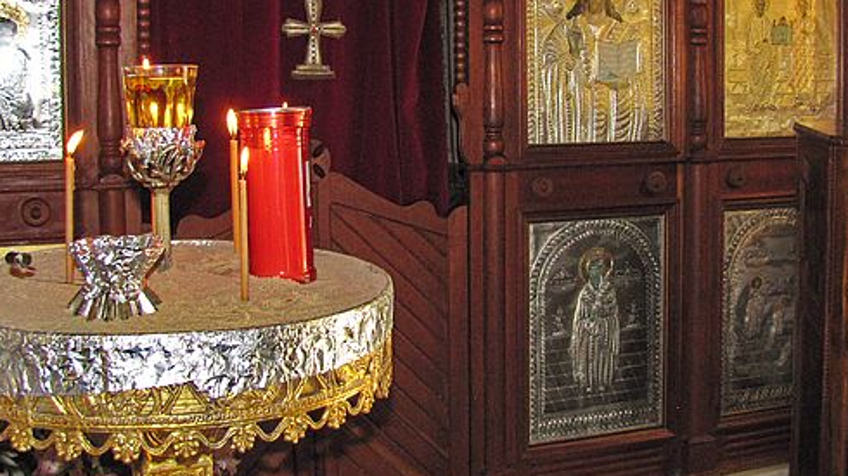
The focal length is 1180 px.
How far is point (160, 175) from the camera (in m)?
2.287
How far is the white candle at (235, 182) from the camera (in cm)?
227.1
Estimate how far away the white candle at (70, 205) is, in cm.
229.3
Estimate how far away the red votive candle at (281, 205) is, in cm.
228.1
